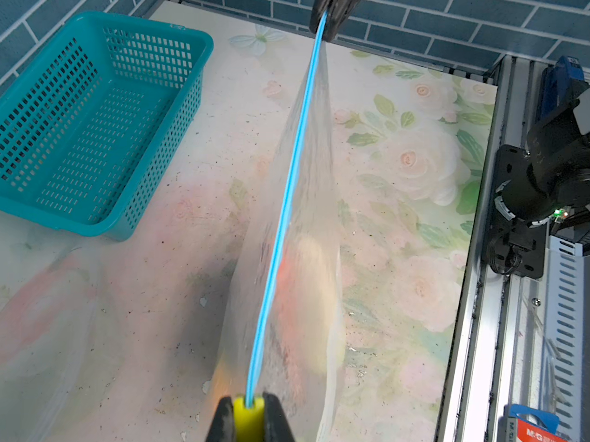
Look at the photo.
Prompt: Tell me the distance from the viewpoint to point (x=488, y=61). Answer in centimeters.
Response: About 68.0 centimeters

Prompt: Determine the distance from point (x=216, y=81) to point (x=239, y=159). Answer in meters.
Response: About 0.181 meters

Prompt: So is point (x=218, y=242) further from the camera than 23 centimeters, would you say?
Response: Yes

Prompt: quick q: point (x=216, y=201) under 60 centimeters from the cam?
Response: Yes

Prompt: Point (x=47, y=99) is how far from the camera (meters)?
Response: About 0.454 meters

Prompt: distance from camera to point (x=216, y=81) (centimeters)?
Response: About 58.6 centimeters

